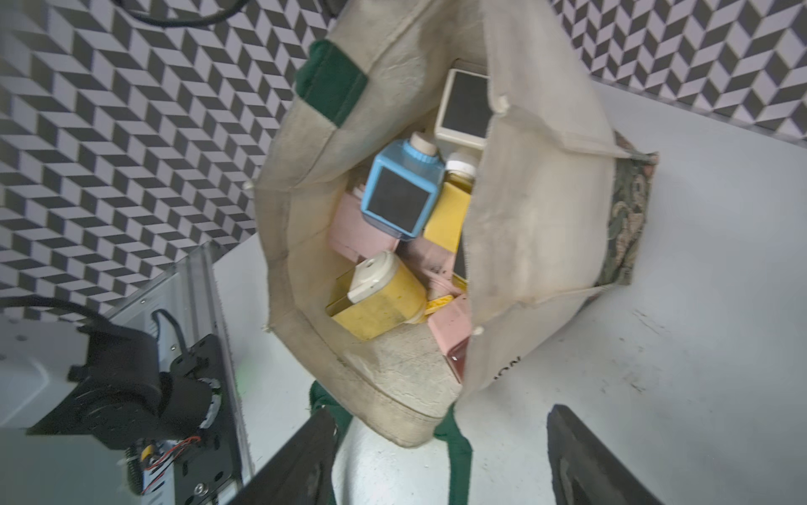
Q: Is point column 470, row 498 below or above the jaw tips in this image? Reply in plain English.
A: In the image, point column 470, row 498 is below the jaw tips.
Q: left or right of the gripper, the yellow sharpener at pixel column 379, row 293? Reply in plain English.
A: Going by the photo, left.
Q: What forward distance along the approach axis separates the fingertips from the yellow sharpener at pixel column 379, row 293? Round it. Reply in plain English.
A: That'd be 0.17 m.
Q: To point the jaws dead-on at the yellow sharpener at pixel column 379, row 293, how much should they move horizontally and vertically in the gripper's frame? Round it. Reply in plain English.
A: Move 0.03 m to the left and 0.06 m down.
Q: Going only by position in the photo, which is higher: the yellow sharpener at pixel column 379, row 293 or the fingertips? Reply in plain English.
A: The yellow sharpener at pixel column 379, row 293 is higher in the photo.
